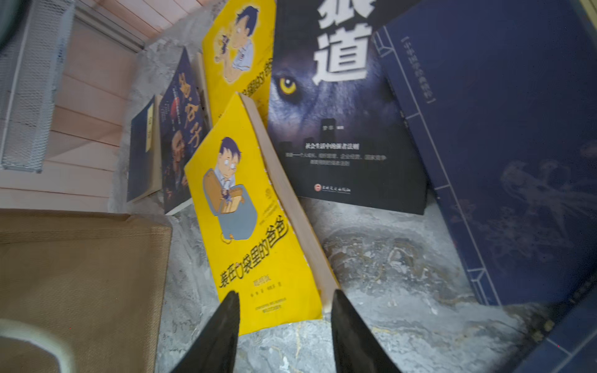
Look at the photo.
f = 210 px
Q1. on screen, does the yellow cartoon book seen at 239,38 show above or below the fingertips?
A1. Above

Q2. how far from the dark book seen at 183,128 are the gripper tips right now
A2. About 32.9 centimeters

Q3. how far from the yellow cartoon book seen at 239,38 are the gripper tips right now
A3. About 31.1 centimeters

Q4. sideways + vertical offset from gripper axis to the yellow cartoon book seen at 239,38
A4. Left: 6.8 centimeters / up: 12.7 centimeters

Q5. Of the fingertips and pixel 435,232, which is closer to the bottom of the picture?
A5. The fingertips

